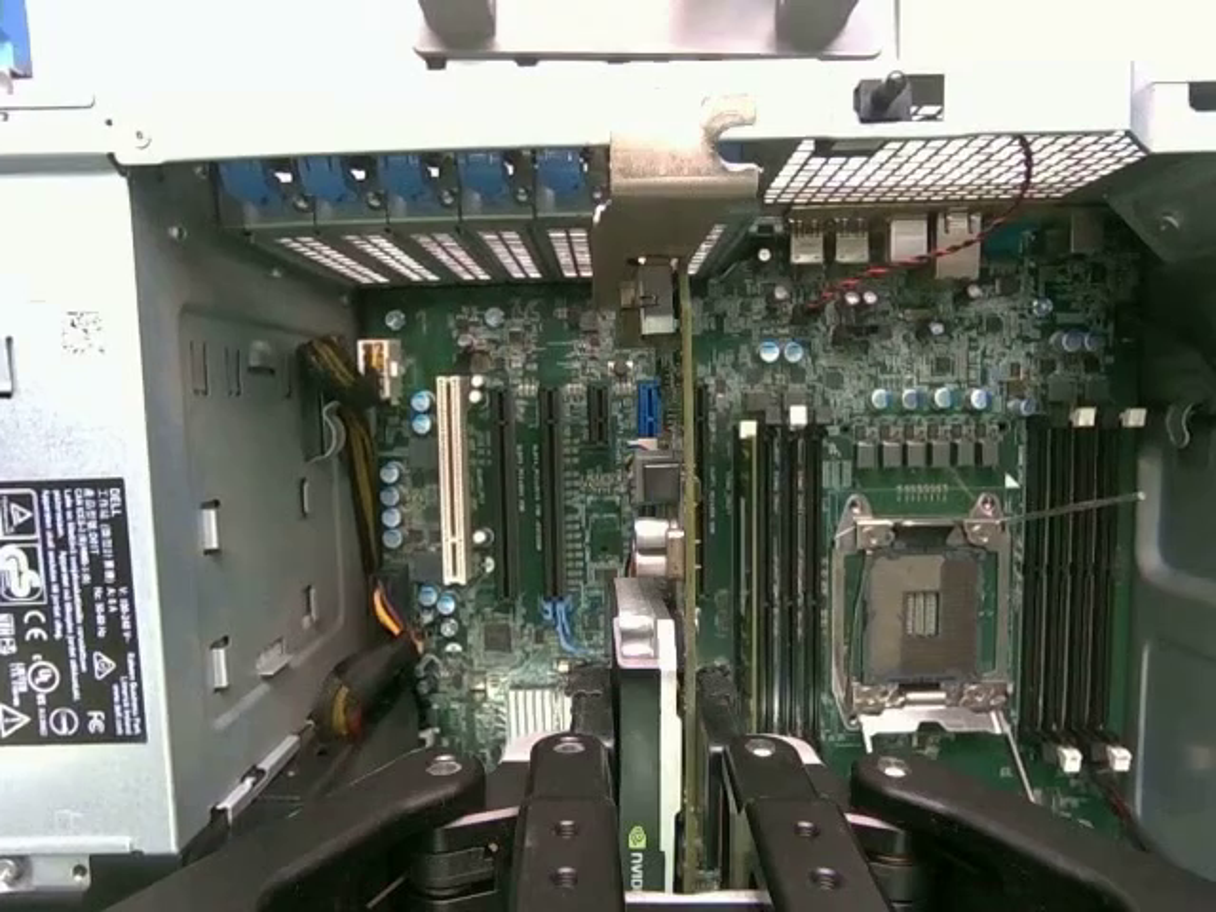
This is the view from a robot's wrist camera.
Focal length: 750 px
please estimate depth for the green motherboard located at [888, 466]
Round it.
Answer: 31 centimetres
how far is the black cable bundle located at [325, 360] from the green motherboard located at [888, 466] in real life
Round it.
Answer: 22 centimetres
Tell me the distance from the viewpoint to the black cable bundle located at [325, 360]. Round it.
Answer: 25 centimetres
